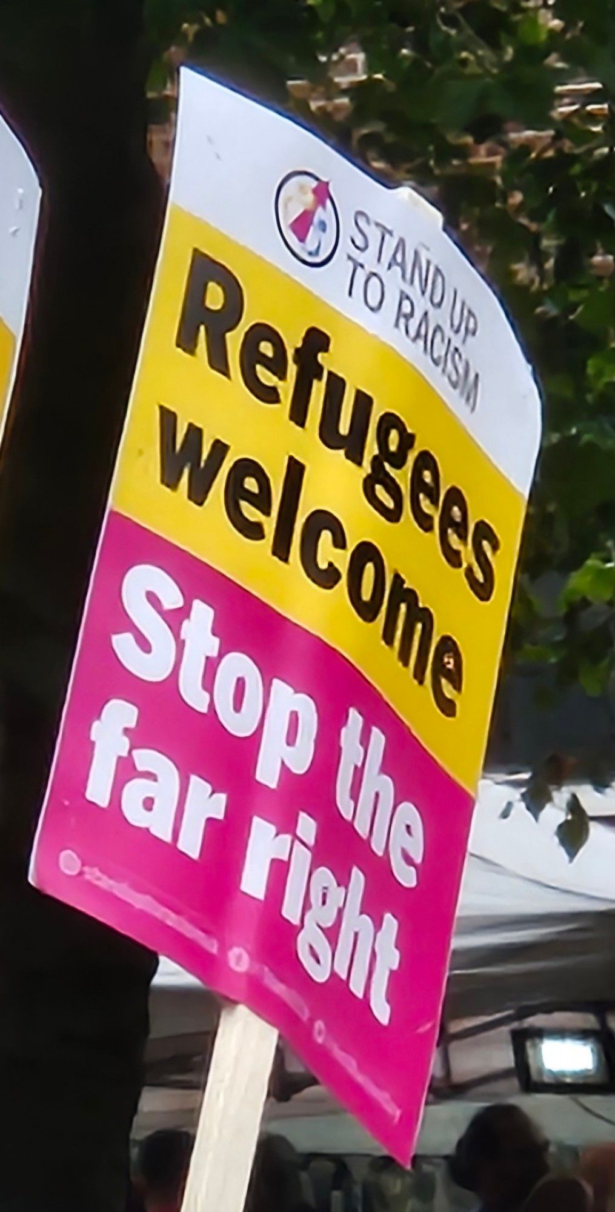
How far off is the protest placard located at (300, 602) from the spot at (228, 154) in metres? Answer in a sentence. A string stretched from the spot at (228, 154) to the protest placard located at (300, 602) would measure 0.33 m.
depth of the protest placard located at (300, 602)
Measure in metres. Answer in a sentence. The protest placard located at (300, 602) lies at roughly 1.75 m from the camera.
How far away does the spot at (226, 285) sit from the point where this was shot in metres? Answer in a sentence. The spot at (226, 285) is at a depth of 1.74 m.
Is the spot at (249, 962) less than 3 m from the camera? yes
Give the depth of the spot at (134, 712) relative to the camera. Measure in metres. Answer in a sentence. The camera depth at the spot at (134, 712) is 1.65 m.
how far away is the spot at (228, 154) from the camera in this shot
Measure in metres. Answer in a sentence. The spot at (228, 154) lies at roughly 1.75 m from the camera.
